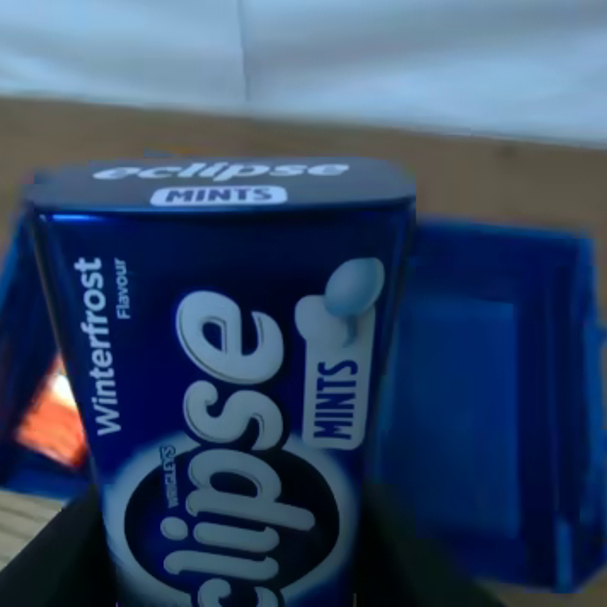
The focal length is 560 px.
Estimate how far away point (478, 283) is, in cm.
33.3
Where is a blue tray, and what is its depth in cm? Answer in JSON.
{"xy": [508, 386], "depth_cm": 32.9}
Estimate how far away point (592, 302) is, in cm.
27.0
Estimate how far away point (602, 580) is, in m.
0.296
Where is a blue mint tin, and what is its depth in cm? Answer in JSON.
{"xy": [217, 350], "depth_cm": 5.8}
